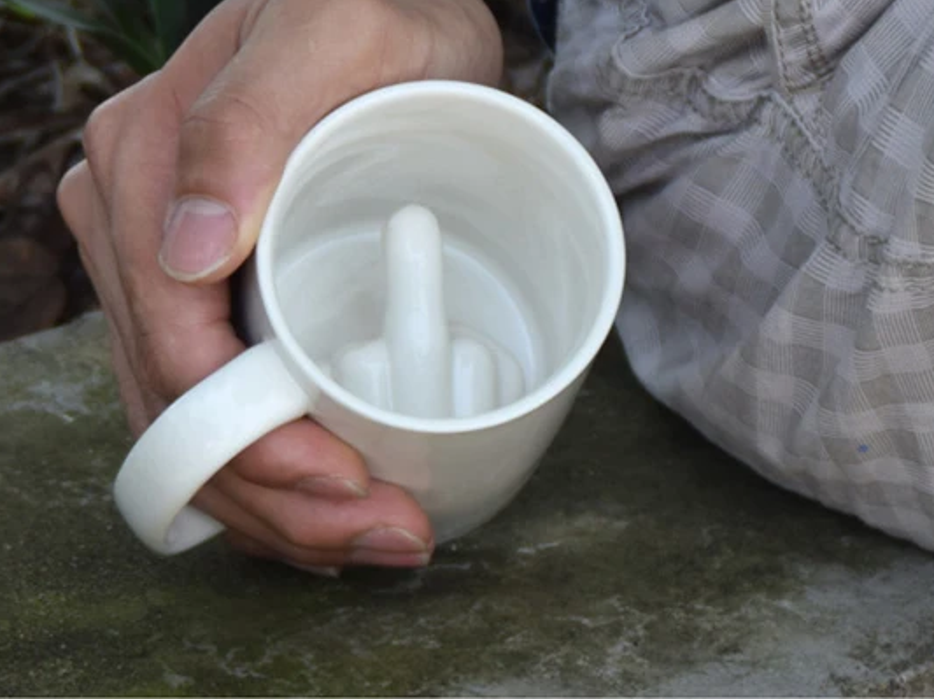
**Looking at this photo, what's the depth of the green plant leaf seen at <41, 11>, in mm?**
834 millimeters

**What's the depth to the mug rim, in mm?**
529 millimeters

**does the white ceramic mug exceed 300 millimeters in distance from the camera**
Yes

**What depth would a depth sensor at the camera report for the spot at pixel <622, 53>, in mm?**
644 millimeters

**Need depth of the spot at pixel <852, 186> from the camera. Give it in mm.**
583 millimeters

**Tell me if the spot at pixel <23, 221> is farther away than the spot at pixel <542, 538>.**
Yes

**dist the mug rim seen at <556, 374> to the white ceramic mug seen at <423, 340>, in mm?**
36 millimeters

